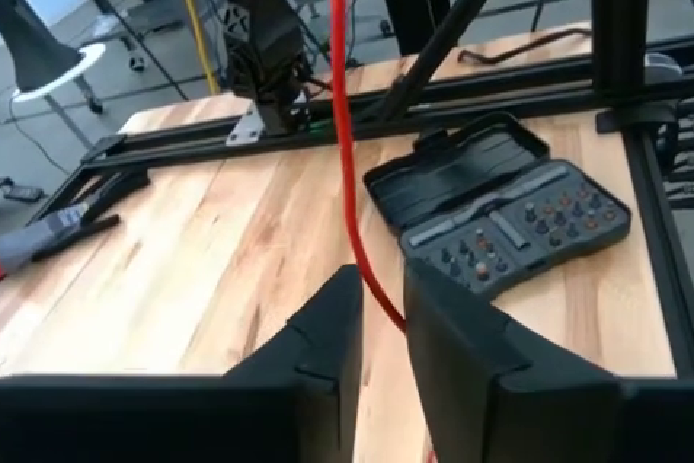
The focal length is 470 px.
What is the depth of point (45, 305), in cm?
54.3
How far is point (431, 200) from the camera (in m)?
0.433
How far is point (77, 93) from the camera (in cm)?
367.5
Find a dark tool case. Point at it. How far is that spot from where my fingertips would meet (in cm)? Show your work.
Where the fingertips would meet: pixel (380, 288), depth ≈ 11.0 cm
Dark tool case: pixel (496, 210), depth ≈ 38.1 cm
Ahead = object depth − fingertip depth = 38.1 − 11.0 = 27.1 cm
Right of the fingertips ≈ 11.9 cm
Down from the fingertips ≈ -1.5 cm
Straight-line distance = √(ahead² + right² + down²) = √(27.1² + 11.9² + (-1.5)²) = 29.6 cm
